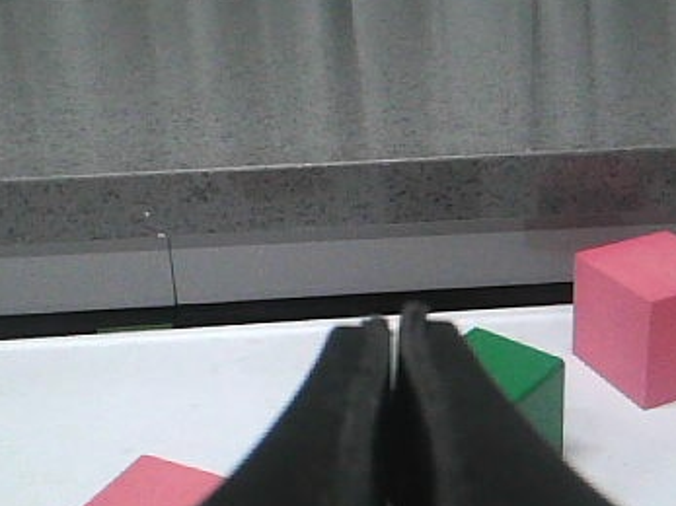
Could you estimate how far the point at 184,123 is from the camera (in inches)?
24.17

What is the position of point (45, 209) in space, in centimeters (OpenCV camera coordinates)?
(-16.1, -2.5, 53.9)

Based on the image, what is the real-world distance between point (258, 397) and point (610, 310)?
183mm

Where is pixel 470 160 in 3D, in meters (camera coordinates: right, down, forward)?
(0.073, -0.051, 0.524)

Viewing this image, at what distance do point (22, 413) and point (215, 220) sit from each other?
13.9cm

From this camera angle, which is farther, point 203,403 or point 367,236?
point 367,236

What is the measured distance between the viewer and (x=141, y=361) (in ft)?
1.78

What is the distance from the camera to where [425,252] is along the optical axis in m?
0.56

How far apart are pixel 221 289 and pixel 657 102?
0.30 metres

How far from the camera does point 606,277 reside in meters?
0.47

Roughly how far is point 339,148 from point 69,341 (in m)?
0.19

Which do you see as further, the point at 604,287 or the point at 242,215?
the point at 242,215

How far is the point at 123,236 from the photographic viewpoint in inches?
21.63

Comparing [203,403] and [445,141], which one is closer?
[203,403]

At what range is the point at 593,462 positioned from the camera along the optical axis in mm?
435

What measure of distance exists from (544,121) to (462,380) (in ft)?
1.61

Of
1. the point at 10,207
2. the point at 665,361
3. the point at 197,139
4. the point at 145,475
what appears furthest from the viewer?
the point at 197,139

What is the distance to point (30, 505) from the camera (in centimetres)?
44.1

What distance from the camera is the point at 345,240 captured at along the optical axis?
0.55 m

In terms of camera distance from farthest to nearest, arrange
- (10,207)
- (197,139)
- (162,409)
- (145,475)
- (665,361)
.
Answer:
(197,139) > (10,207) > (162,409) > (665,361) > (145,475)

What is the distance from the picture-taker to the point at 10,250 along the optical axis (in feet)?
1.83

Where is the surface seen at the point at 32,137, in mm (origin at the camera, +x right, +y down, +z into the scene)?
(-190, -73, 604)

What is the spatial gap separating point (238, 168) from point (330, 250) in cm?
7.4
